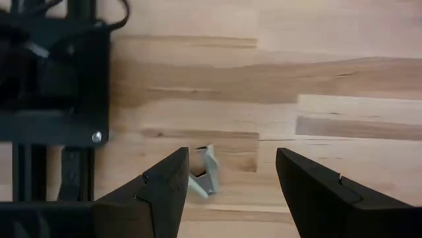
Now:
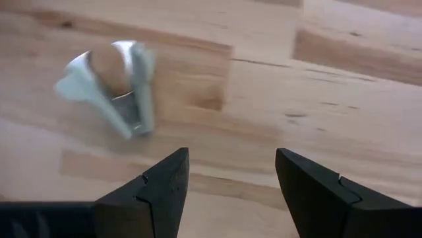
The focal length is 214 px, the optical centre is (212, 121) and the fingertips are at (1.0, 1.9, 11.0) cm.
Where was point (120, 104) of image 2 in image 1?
[201, 180]
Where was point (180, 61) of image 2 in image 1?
[229, 146]
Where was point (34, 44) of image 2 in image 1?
[143, 148]
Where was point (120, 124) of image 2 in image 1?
[201, 191]
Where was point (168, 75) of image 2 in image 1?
[222, 155]
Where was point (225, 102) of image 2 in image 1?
[258, 166]
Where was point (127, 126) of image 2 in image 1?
[205, 191]
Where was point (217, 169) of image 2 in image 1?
[259, 206]
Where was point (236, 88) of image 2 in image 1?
[264, 157]
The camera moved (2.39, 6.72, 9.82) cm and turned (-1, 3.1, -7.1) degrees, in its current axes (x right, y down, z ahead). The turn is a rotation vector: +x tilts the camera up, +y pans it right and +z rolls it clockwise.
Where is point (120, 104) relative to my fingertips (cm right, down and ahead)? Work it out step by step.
Same point in image 1: (201, 180)
Lens distortion: small
Corrected for the turn = (201, 180) rotated by (1, -3.1, 7.1) degrees = (182, 174)
Parallax in y = 174 - 104 = 70 px
Pixels from centre = 174 - 121 = 53 px
Depth = (focal length * move down - pixels from centre * move ahead) / parallax = (214 * 6.72 - 53 * 9.82) / 70 = (1438.08 - 520.46) / 70 = 917.62 / 70 = 13.1 cm
Right of the camera = (x - centre x) * depth / focal length = (120 - 212) * 13.1 / 214 = -5.6 cm
Down from the camera = (y - centre y) * depth / focal length = (104 - 121) * 13.1 / 214 = -1.0 cm
From the fingertips = (right, down, depth) - fingertips = (-5.6, -1.0, 13.1) - (1.0, 1.9, 11.0) = (-6.6, -2.9, 2.1) cm
Between the fingers? no
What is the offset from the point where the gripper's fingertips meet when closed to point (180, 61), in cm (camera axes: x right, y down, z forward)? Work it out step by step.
Same point in image 1: (229, 146)
Lens distortion: small
Corrected for the turn = (229, 146) rotated by (1, -3.1, 7.1) degrees = (214, 143)
Parallax in y = 143 - 61 = 82 px
Pixels from centre = 143 - 121 = 22 px
Depth = (focal length * move down - pixels from centre * move ahead) / parallax = (214 * 6.72 - 22 * 9.82) / 82 = (1438.08 - 216.04) / 82 = 1222.04 / 82 = 14.9 cm
Right of the camera = (x - centre x) * depth / focal length = (180 - 212) * 14.9 / 214 = -2.2 cm
Down from the camera = (y - centre y) * depth / focal length = (61 - 121) * 14.9 / 214 = -4.2 cm
From the fingertips = (right, down, depth) - fingertips = (-2.2, -4.2, 14.9) - (1.0, 1.9, 11.0) = (-3.2, -6.1, 3.9) cm
Between the fingers? no
